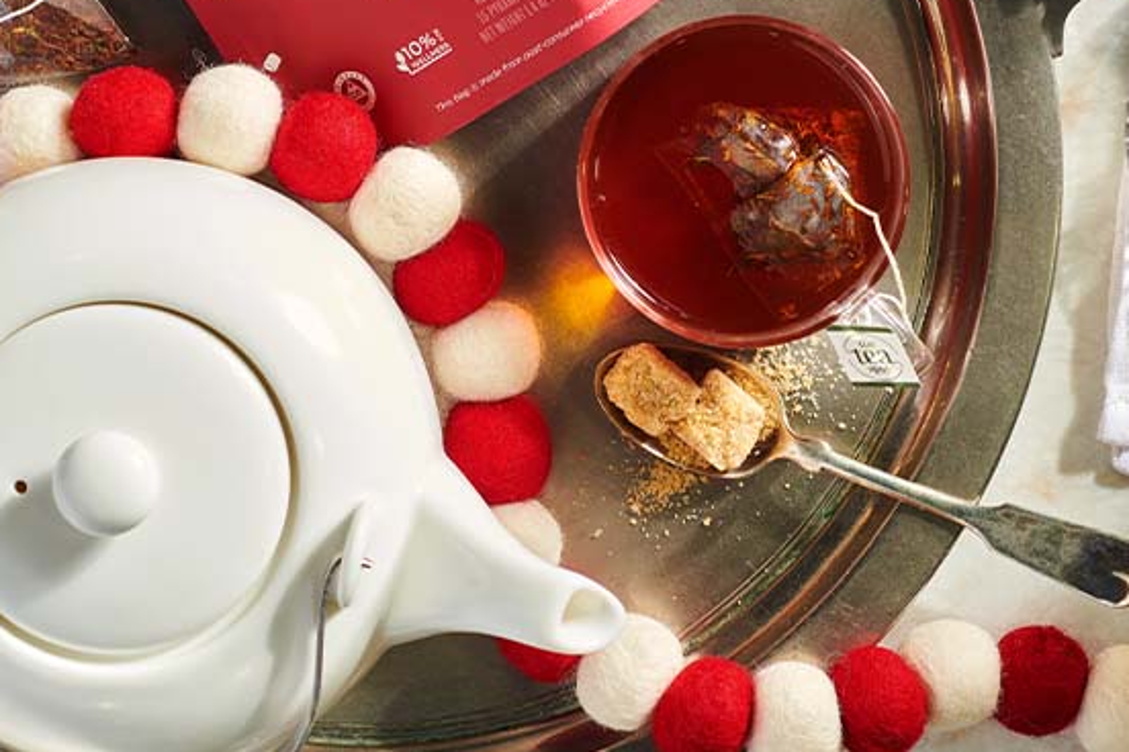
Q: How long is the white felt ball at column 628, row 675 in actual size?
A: 2.8 cm
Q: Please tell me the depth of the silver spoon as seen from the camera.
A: 53.5 cm
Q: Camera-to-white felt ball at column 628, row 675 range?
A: 53.2 cm
